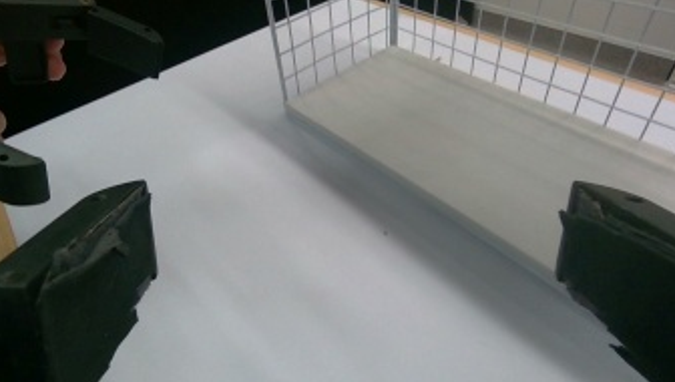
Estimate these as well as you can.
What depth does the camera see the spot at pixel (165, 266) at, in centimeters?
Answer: 31.0
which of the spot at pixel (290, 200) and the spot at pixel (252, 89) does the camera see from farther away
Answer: spot at pixel (252, 89)
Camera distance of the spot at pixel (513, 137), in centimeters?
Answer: 35.6
